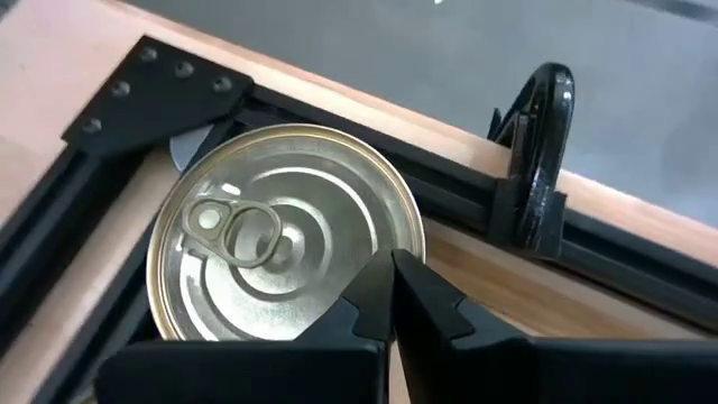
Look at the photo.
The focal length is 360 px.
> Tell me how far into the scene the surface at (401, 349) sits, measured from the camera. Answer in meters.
0.091 m
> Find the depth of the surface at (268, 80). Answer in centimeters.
16.0 cm
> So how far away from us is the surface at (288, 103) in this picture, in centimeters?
15.2 cm
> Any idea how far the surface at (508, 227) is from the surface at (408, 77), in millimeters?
860 mm
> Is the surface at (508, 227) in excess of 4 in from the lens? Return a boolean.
True
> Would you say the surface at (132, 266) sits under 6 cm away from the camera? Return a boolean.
False
